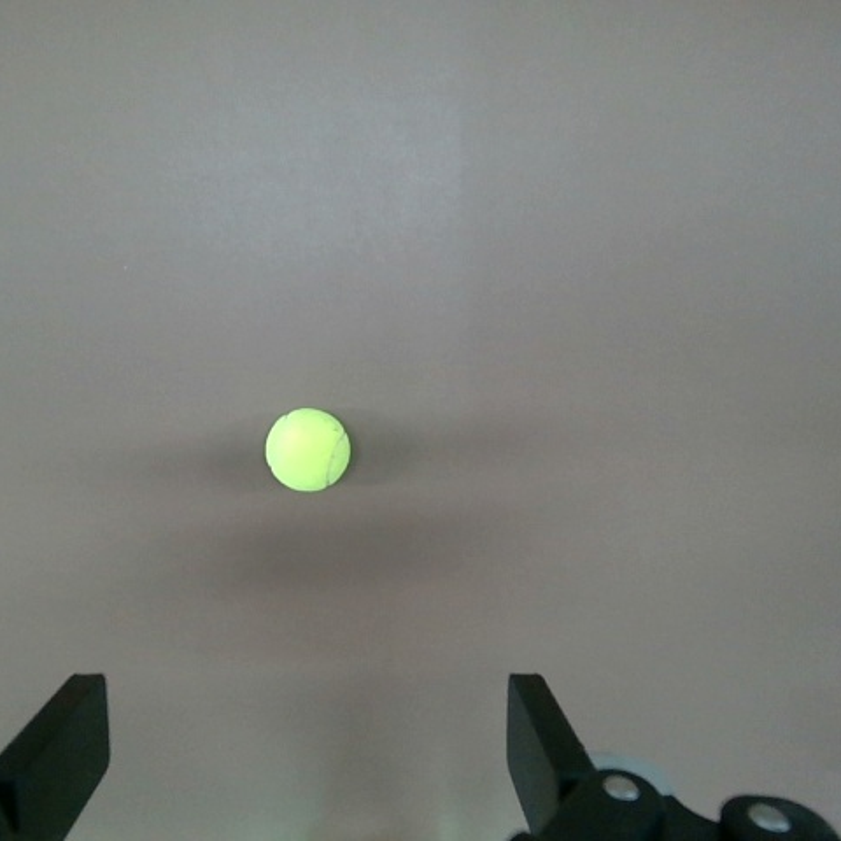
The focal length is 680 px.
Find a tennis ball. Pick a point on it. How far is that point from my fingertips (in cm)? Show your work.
Where the fingertips would meet: at (309, 684), depth ≈ 16.4 cm
Tennis ball: at (305, 445), depth ≈ 52.4 cm
Ahead = object depth - fingertip depth = 52.4 - 16.4 = 36.0 cm
Right of the fingertips ≈ -2.6 cm
Down from the fingertips ≈ -4.9 cm
Total distance = √(ahead² + right² + down²) = √(36.0² + (-2.6)² + (-4.9)²) = 36.4 cm
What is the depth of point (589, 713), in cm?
62.1
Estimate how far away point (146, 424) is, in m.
0.570
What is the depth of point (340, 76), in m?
0.516
